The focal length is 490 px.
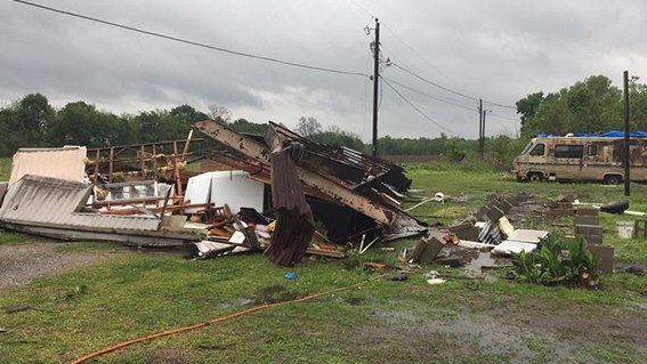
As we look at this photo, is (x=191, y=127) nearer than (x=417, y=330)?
No

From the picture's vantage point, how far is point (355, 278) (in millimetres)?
6830

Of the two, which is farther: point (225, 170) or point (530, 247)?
point (225, 170)

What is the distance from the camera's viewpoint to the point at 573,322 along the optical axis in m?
5.06

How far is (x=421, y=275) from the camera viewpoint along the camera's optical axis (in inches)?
277

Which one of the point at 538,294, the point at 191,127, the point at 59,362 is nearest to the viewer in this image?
the point at 59,362

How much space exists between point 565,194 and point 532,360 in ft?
57.3

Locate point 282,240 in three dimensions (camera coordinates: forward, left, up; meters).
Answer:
(7.82, 0.66, -0.94)

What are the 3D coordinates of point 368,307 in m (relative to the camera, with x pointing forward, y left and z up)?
(5.53, -0.50, -1.42)

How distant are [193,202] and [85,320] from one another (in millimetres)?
6583

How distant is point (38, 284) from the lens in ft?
21.0

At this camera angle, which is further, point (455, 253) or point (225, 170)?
point (225, 170)

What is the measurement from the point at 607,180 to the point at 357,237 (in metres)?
20.2

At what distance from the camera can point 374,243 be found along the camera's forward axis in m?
9.52

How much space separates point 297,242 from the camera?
307 inches

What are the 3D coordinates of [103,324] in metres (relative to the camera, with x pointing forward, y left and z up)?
(4.85, 2.22, -1.44)

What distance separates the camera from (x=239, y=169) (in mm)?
11330

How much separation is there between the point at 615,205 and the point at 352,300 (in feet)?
36.3

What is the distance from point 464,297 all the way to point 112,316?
13.3 feet

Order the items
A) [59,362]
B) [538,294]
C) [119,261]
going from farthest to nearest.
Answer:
[119,261], [538,294], [59,362]

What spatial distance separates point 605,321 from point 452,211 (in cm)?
960

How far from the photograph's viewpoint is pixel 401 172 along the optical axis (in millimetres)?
18152

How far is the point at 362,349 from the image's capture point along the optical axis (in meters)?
4.29
